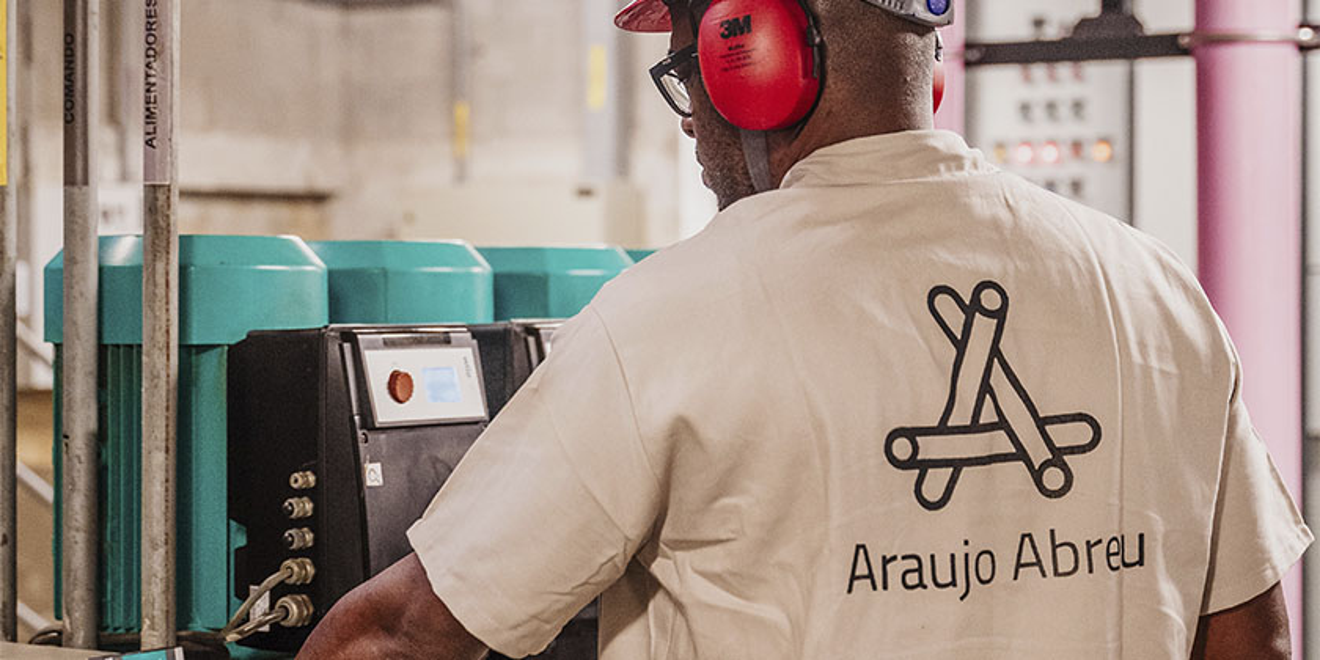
| depth at the shirt logo located at (x=986, y=410) | 1.8 metres |
| the shirt collar located at (x=887, y=161) observed depth | 1.8 metres |
| farther from camera (point (x=1009, y=261) vs point (x=2, y=396)) | point (x=2, y=396) |
| point (x=296, y=470) ↔ the shirt collar located at (x=887, y=161) distance | 0.7 metres |
